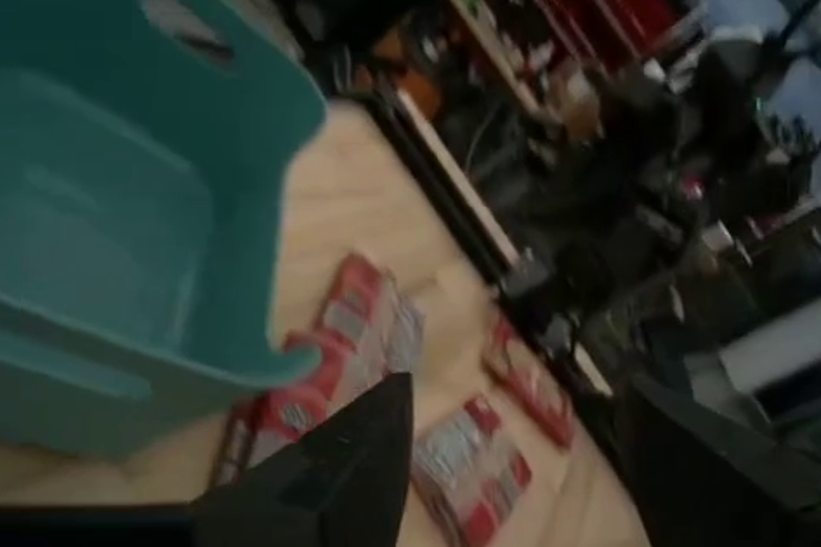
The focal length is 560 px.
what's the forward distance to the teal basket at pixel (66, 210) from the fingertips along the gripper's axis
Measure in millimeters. Approximately 222 mm.
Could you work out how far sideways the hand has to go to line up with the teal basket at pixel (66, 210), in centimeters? Left: 24.2 cm.
